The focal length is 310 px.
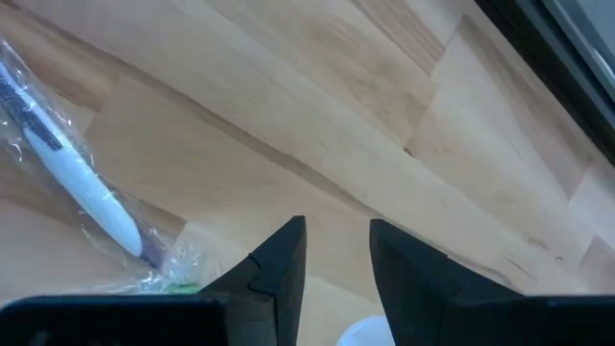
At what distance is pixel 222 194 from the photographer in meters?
0.147

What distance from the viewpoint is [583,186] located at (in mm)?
251

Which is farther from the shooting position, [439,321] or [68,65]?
[68,65]

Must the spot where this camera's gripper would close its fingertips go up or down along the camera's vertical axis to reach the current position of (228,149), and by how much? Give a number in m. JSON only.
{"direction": "up", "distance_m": 0.031}

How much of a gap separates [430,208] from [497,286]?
0.139m

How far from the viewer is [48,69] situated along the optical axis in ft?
0.378

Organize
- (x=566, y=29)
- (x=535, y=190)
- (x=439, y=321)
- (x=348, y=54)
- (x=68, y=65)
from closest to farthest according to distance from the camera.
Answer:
(x=439, y=321), (x=68, y=65), (x=348, y=54), (x=566, y=29), (x=535, y=190)

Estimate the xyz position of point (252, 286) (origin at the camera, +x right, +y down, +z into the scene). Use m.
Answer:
(-0.011, 0.022, 0.061)

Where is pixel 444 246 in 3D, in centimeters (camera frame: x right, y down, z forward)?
(8.9, 4.7, 20.6)

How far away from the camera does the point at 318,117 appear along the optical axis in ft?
0.518

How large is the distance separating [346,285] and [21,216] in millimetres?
155

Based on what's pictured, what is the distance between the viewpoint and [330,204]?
169 millimetres

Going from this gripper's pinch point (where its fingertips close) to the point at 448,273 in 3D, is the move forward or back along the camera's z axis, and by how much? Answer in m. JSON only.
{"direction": "back", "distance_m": 0.043}

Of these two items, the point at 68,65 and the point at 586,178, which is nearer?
the point at 68,65

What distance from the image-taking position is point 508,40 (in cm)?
19.3

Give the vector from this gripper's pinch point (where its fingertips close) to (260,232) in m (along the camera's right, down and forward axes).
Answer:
(-0.035, 0.009, 0.047)

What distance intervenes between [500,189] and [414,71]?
10.9cm

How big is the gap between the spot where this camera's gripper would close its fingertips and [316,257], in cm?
6.7

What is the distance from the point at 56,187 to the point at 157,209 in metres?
0.038

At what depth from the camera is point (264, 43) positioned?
142 mm

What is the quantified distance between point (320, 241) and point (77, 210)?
11.2 cm

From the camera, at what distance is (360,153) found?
170mm

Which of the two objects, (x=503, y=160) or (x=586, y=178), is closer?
(x=503, y=160)

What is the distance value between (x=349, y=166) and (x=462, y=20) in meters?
0.109

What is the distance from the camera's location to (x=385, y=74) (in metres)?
0.168

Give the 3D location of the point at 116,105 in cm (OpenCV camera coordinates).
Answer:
(-7.9, -2.9, 12.5)

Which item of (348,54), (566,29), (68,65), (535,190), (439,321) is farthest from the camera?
(535,190)
